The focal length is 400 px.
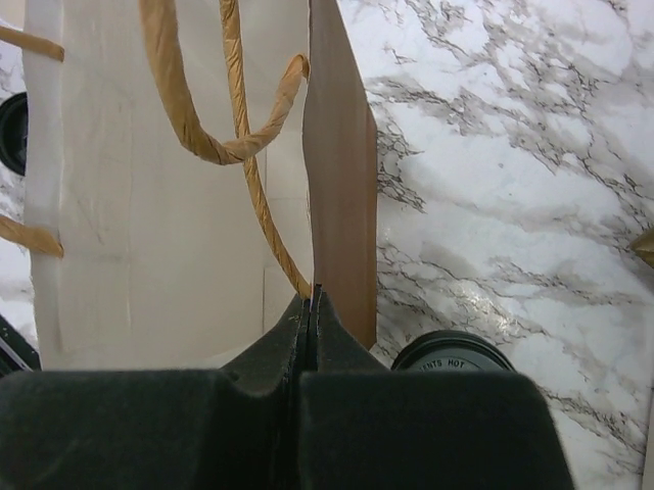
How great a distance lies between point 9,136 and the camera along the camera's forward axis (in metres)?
0.434

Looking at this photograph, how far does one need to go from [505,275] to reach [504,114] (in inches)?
5.86

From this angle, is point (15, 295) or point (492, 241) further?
point (15, 295)

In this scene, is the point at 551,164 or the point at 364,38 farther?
the point at 364,38

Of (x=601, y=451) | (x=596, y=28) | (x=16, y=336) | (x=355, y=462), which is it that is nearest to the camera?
(x=355, y=462)

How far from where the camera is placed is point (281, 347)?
0.091m

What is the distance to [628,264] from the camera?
0.344 m

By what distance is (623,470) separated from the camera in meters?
0.335

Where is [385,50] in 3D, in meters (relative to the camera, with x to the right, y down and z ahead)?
(0.055, -0.194, 0.394)

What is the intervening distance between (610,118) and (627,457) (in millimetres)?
293

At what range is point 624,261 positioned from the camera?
345 millimetres

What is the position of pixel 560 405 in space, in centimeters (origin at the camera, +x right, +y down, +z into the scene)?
(20.2, 13.9, 34.7)

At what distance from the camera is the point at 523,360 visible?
354 millimetres

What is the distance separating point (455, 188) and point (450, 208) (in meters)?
0.020

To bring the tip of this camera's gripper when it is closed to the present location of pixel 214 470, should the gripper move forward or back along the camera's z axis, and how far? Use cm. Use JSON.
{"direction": "back", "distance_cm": 11.3}

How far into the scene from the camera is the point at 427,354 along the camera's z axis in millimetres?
255

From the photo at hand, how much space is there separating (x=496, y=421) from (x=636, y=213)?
40.7 cm

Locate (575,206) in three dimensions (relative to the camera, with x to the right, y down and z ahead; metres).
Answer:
(0.220, -0.036, 0.355)

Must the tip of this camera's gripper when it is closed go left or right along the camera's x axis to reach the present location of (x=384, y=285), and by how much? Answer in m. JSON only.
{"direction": "right", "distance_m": 0.058}

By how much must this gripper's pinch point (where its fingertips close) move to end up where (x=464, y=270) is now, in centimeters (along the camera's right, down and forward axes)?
(13.0, 0.1, 21.9)

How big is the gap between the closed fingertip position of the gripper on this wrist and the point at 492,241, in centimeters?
26.7

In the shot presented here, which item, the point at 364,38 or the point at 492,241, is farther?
the point at 364,38

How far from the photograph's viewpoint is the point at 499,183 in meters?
0.368

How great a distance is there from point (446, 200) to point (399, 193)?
0.044 metres

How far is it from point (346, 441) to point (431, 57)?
0.418m

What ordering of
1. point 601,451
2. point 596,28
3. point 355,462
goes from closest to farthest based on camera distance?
point 355,462 < point 601,451 < point 596,28

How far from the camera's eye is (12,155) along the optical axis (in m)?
0.432
